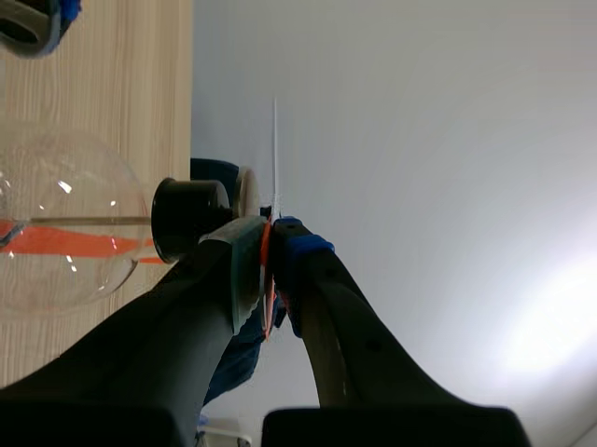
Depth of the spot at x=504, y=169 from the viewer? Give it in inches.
41.3 inches.
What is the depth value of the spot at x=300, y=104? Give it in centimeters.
96.2 centimeters.
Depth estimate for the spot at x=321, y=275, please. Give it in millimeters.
90 millimeters.
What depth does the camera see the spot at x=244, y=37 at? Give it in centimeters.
88.0 centimeters.
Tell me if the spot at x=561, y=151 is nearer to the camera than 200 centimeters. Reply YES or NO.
YES.
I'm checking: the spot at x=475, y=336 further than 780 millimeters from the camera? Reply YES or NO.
YES.
